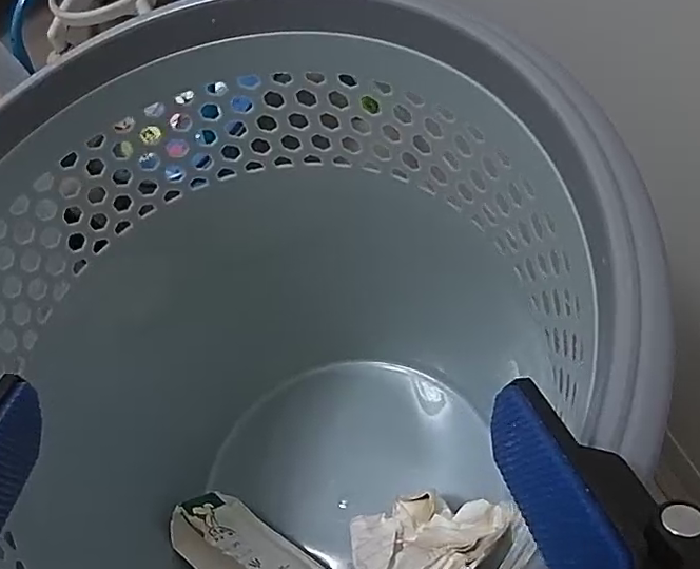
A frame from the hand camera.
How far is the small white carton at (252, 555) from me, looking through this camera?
Its depth is about 13.0 inches.

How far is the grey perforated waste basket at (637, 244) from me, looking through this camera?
Its depth is about 5.2 inches.

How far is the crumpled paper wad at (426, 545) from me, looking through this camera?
Its depth is about 12.4 inches.

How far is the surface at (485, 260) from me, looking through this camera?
Its depth is about 10.0 inches.

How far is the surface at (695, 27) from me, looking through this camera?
Its depth is about 9.4 inches.

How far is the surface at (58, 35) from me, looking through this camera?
Its depth is about 37.8 inches.

